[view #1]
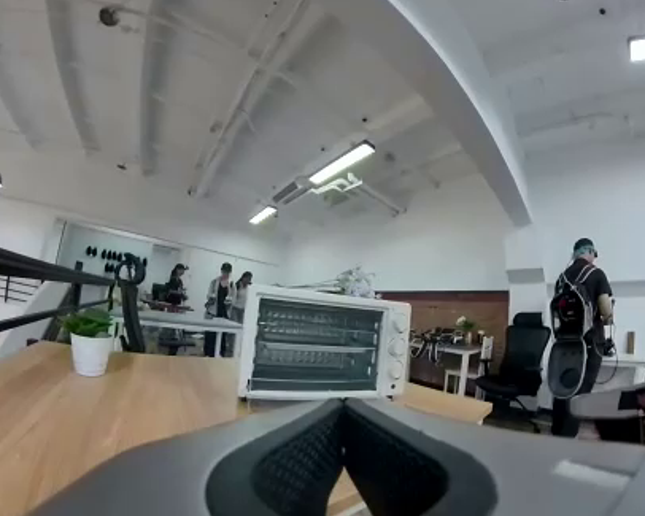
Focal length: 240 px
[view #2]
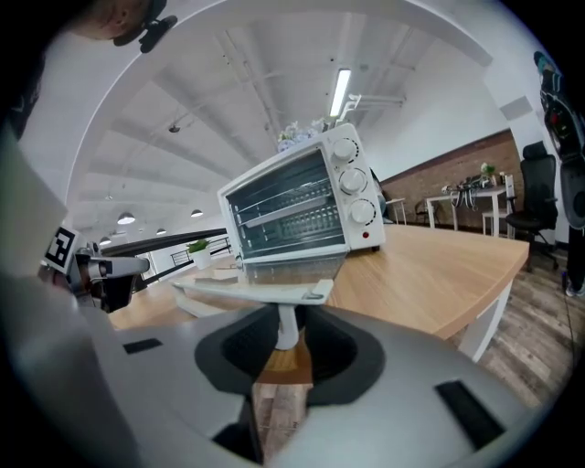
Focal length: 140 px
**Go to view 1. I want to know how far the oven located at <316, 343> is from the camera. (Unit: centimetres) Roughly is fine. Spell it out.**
Fifty-six centimetres

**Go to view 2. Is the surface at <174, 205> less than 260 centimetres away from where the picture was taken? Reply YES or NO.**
NO

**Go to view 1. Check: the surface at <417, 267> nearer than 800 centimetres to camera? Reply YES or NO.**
YES

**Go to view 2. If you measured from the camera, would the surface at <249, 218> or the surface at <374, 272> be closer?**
The surface at <374, 272>

